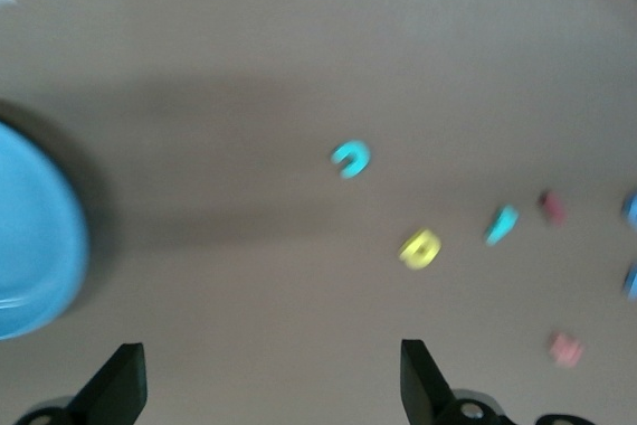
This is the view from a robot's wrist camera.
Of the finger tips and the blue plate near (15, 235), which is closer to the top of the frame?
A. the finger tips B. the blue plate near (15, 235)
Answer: B. the blue plate near (15, 235)
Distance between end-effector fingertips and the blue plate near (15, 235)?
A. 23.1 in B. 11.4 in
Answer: B. 11.4 in
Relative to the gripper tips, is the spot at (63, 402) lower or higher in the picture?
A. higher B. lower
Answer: B. lower
